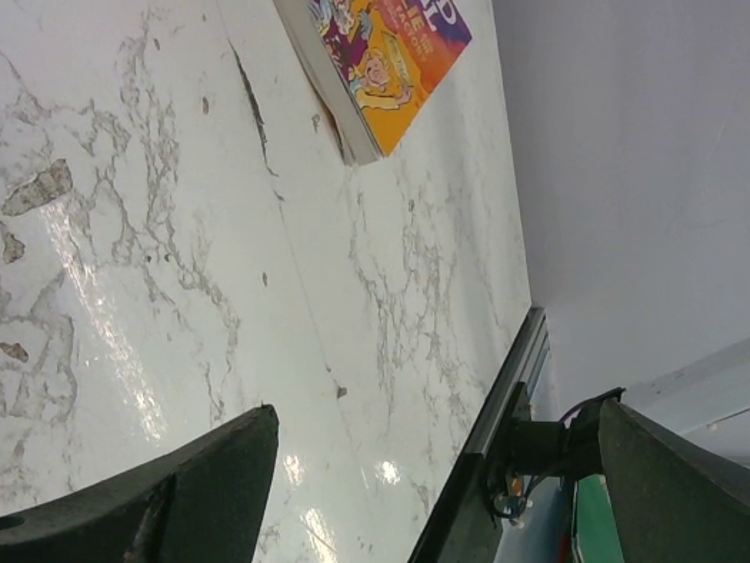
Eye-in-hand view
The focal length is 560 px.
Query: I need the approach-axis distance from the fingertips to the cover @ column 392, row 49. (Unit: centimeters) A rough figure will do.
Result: approx. 28 centimeters
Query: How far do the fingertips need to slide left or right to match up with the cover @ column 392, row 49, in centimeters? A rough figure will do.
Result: left 3 centimeters
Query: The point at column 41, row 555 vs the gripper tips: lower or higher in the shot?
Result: lower
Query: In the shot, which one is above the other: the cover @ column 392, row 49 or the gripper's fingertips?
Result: the cover @ column 392, row 49
